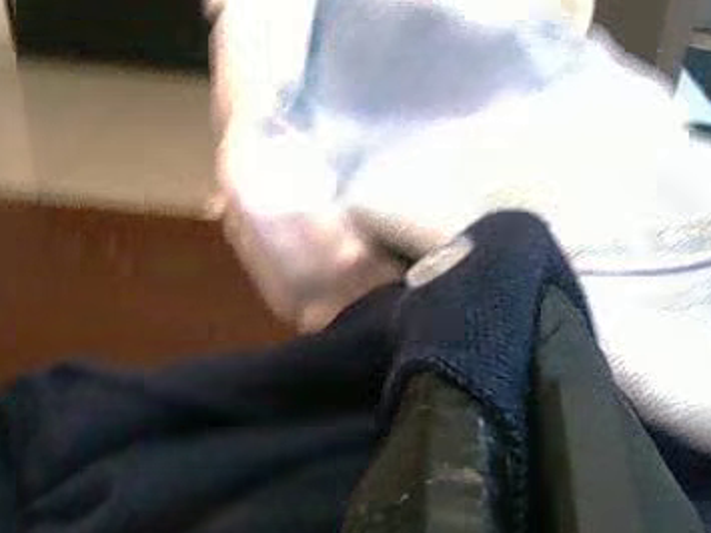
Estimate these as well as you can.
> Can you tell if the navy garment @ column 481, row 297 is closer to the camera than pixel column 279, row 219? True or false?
True
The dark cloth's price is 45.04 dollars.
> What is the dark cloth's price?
The dark cloth's price is 45.04 dollars.
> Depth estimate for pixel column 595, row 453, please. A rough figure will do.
0.07m
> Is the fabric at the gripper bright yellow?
No, it's dark navy.
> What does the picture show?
A gripper is at a piece of dark navy fabric, with a blurry, overexposed white and pale blue area behind it and a reddish-brown surface to the left.
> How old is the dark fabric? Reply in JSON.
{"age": null, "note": "can't be told from the photo"}
